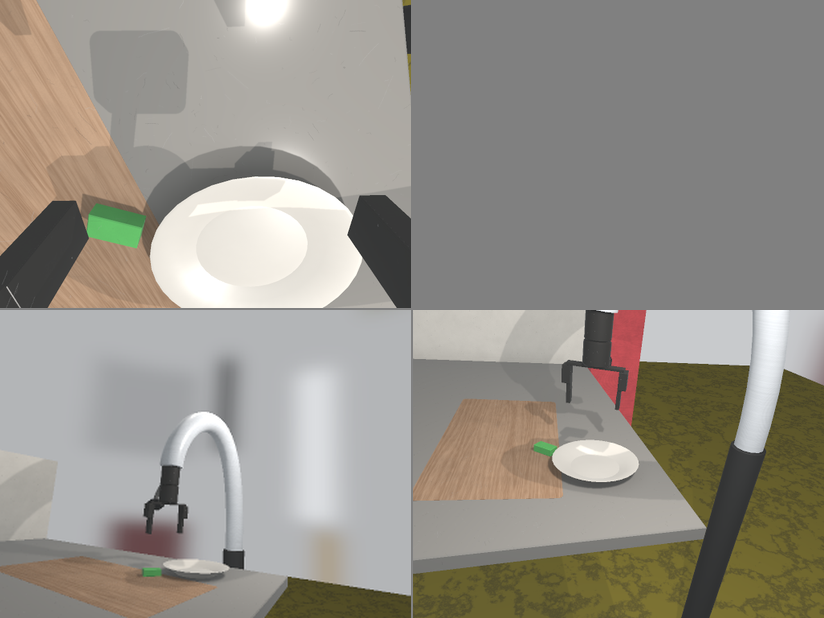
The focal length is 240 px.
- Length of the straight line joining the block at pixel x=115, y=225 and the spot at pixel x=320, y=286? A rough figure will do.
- 8 inches.
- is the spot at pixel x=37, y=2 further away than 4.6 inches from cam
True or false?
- True.
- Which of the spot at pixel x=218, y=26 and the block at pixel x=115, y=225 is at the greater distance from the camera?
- The block at pixel x=115, y=225.
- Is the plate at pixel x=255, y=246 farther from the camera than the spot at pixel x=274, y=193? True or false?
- True.
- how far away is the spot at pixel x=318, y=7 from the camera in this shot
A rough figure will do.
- 6 inches.
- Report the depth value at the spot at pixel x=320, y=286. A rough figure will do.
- 9 inches.
